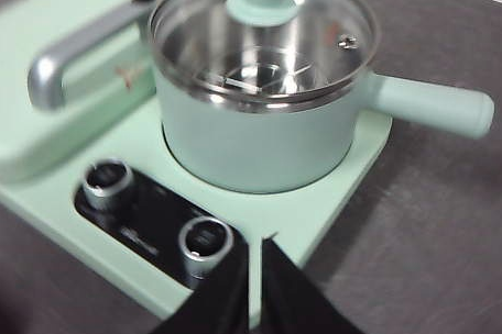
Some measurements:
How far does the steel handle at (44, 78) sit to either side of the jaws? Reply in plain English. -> Looks like 14.4 cm to the left.
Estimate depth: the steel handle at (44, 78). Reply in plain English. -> That's 34.3 cm.
